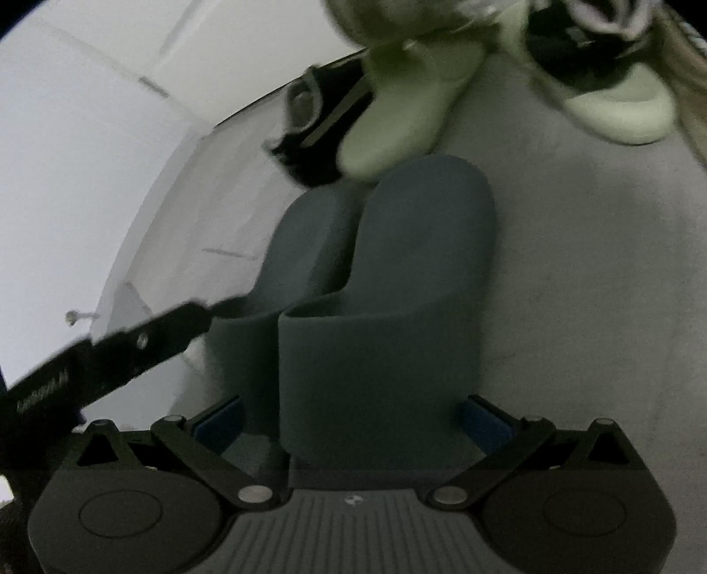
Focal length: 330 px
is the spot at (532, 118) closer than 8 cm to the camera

no

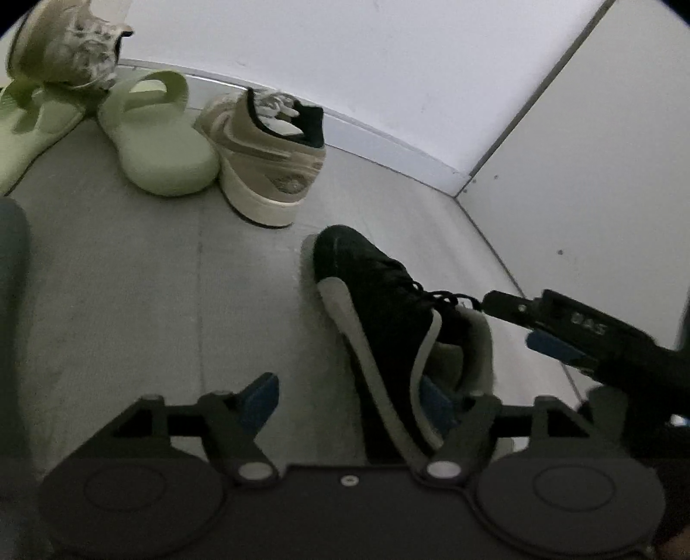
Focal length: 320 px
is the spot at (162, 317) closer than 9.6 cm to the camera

no

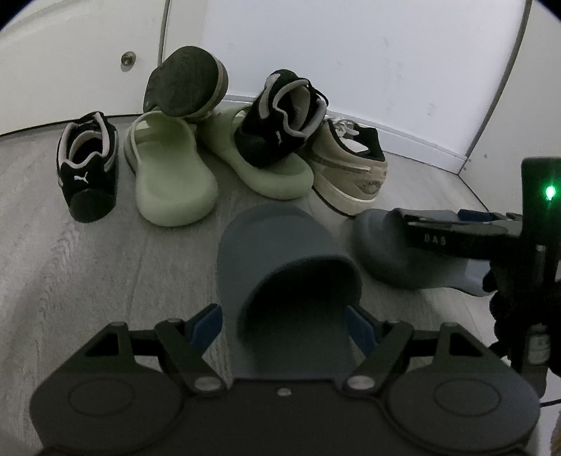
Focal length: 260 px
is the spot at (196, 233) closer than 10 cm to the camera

no

